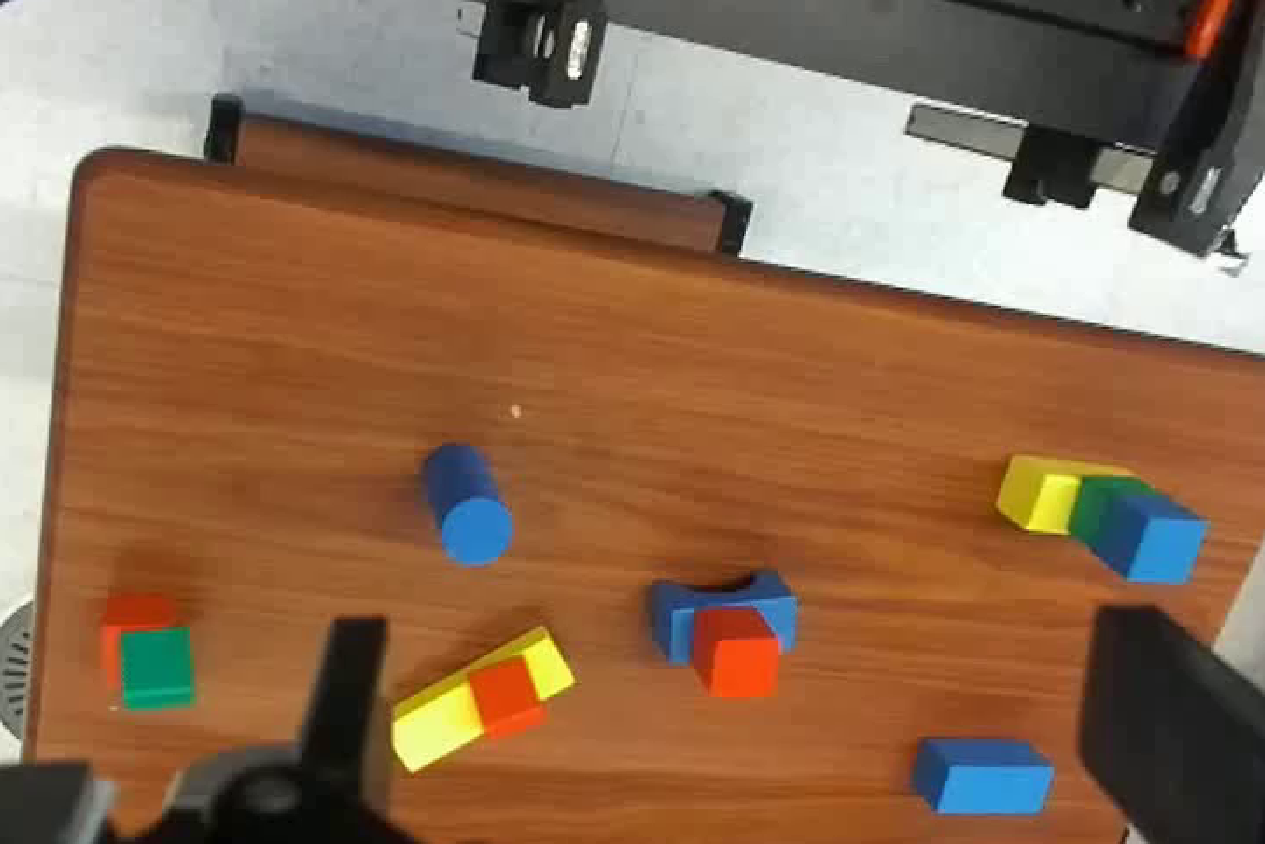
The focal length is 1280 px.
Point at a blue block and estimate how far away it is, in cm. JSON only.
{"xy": [981, 774], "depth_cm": 64.9}
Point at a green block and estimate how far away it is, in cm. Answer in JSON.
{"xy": [156, 649], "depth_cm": 54.0}
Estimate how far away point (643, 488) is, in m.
0.583
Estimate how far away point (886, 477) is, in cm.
60.3
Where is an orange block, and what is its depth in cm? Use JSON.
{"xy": [731, 643], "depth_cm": 55.2}
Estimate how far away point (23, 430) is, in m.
1.269
